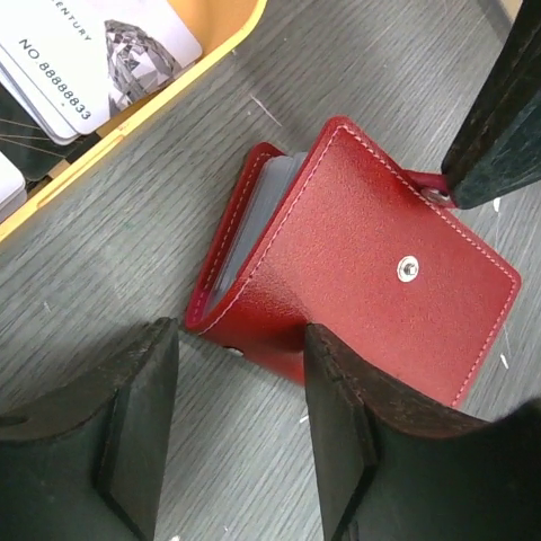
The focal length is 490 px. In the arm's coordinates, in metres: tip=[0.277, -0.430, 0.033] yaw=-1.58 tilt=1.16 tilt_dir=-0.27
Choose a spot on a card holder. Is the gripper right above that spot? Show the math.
Card holder: pixel (356, 237)
Going straight down, the gripper lands at: (239, 331)
Offset right in the image ~ 0.031 m
Offset up in the image ~ 0.029 m
Image right, in the arm's axes = (cos(yaw), sin(yaw)) = (cos(-1.58), sin(-1.58)) = (-0.009, -1.000)
Image up, in the arm's axes = (-sin(yaw), cos(yaw)) = (1.000, -0.009)
Move = offset right * image right + offset up * image up = 0.031 * (-0.009, -1.000) + 0.029 * (1.000, -0.009) = (0.029, -0.031) m
Target = tip + move = (0.277, -0.430) + (0.029, -0.031) = (0.306, -0.461) m
Distance to move = sqrt(0.029**2 + (-0.031)**2) = 0.042 m
Lined up (within 0.02 m)? 0.042 >= 0.02, so no
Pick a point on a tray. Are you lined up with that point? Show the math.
Tray: pixel (109, 140)
Going straight down, the gripper lands at: (239, 331)
Offset right in the image ~ -0.050 m
Offset up in the image ~ 0.037 m
Image right, in the arm's axes = (cos(yaw), sin(yaw)) = (cos(-1.58), sin(-1.58)) = (-0.009, -1.000)
Image up, in the arm's axes = (-sin(yaw), cos(yaw)) = (1.000, -0.009)
Move = offset right * image right + offset up * image up = -0.050 * (-0.009, -1.000) + 0.037 * (1.000, -0.009) = (0.037, 0.050) m
Target = tip + move = (0.277, -0.430) + (0.037, 0.050) = (0.314, -0.380) m
Distance to move = sqrt(0.037**2 + 0.050**2) = 0.062 m
Lined up (within 0.02 m)? 0.062 >= 0.02, so no
